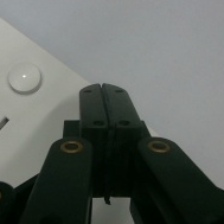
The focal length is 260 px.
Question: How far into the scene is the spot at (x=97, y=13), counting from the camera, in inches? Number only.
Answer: 6

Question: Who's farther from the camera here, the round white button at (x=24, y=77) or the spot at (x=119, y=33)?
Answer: spot at (x=119, y=33)

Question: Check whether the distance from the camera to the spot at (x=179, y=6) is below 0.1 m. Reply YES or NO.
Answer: NO

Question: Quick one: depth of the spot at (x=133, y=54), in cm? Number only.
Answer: 16

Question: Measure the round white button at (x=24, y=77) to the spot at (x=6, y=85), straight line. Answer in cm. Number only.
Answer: 1

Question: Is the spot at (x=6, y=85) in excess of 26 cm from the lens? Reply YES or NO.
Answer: NO

